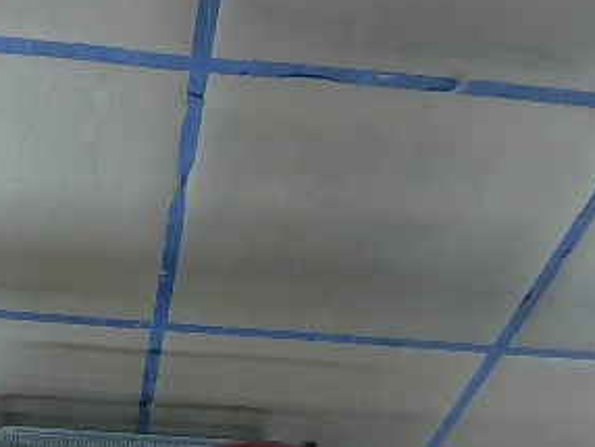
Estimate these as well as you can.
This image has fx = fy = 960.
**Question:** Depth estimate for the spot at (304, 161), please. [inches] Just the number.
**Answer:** 21.2

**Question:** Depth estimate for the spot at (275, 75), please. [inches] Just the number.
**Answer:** 19.3

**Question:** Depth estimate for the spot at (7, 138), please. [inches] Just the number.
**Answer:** 20.1

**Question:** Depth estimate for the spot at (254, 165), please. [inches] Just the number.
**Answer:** 21.2

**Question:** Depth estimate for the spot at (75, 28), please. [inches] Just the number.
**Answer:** 17.9

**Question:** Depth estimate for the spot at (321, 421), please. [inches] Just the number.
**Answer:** 30.5

